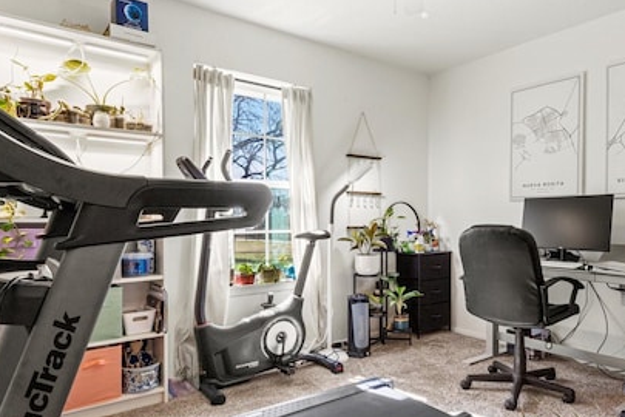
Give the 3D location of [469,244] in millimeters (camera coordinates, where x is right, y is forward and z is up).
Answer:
(993, 2718, -228)

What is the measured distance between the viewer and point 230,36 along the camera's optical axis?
363 cm

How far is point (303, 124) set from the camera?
3866 millimetres

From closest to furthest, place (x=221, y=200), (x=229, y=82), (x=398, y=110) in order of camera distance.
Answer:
(x=221, y=200)
(x=229, y=82)
(x=398, y=110)

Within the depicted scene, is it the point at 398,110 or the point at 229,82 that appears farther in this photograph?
the point at 398,110

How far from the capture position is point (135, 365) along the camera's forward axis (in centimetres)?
290

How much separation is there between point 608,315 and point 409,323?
5.50ft

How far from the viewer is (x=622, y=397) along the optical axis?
8.46ft

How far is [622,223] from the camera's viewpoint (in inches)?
121

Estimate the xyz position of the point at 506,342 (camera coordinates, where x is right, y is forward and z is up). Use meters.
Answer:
(1.65, 3.60, -1.13)

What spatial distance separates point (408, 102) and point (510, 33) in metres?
1.25

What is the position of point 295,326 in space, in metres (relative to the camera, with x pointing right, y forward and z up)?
(-0.10, 3.29, -0.86)

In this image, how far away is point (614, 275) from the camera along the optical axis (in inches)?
101

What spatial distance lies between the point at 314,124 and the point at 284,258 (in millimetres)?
1193

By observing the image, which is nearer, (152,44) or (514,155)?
(152,44)

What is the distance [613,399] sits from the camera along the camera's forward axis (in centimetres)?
255

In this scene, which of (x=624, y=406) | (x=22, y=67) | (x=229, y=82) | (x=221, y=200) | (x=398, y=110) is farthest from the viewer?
(x=398, y=110)

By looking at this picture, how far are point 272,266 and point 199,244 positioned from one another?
25.4 inches

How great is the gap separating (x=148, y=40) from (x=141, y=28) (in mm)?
87

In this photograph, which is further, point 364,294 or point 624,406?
point 364,294

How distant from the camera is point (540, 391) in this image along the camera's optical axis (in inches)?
108

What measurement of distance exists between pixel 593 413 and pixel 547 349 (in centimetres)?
67

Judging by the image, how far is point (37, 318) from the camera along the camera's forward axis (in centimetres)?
92
